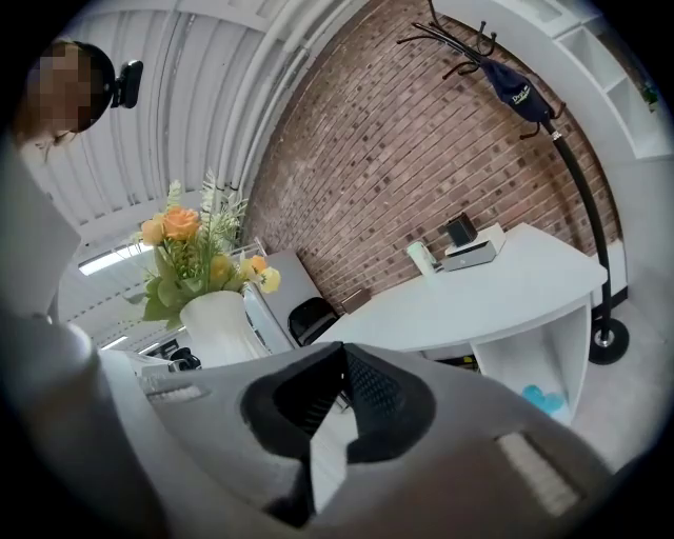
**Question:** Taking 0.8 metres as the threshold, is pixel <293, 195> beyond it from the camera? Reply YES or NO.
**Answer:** YES

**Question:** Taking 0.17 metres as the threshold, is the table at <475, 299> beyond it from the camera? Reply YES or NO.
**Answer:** YES

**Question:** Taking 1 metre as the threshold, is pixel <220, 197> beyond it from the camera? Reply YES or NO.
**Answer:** YES

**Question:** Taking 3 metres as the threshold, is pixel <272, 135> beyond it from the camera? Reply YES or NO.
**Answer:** NO

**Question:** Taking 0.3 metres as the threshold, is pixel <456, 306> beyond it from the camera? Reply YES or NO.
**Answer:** YES

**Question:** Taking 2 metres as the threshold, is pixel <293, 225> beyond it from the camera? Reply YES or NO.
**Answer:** NO

